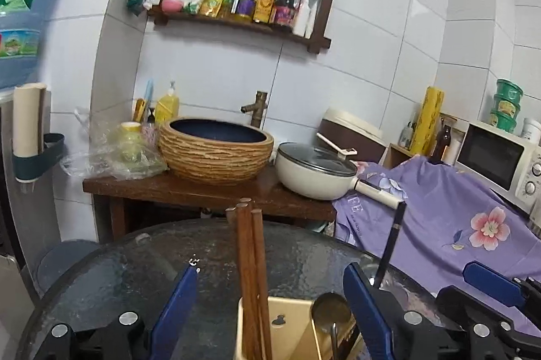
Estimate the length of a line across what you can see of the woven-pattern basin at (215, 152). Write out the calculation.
Actual span: about 35.3 cm
Edges: (157, 142), (268, 161)
Apparent span = sqrt((268 - 157)^2 + (161 - 142)^2) = 113 px
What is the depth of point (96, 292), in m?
0.316
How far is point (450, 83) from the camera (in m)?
1.015
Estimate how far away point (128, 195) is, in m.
0.652
